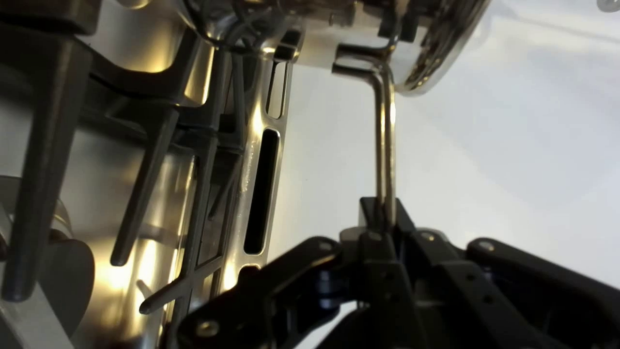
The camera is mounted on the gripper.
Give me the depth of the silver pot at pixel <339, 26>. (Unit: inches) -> 4.7 inches.
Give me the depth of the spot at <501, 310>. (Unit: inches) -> 3.2 inches.
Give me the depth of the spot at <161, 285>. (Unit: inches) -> 13.1 inches.
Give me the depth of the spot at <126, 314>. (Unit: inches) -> 12.4 inches.
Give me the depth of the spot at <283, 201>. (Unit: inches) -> 16.7 inches.
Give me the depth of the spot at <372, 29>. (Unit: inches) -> 4.7 inches.
